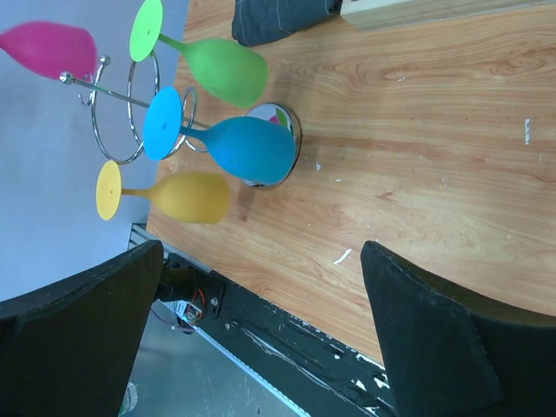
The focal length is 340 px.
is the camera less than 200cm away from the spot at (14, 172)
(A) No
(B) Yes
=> B
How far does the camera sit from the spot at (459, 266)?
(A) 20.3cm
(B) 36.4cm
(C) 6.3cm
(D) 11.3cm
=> B
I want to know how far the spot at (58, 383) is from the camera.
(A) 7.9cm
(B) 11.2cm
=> A
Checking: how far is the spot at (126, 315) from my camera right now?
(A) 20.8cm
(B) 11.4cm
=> B
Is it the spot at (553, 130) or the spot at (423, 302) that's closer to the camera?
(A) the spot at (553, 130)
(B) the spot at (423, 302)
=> B
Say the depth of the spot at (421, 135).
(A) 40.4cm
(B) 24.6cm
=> A
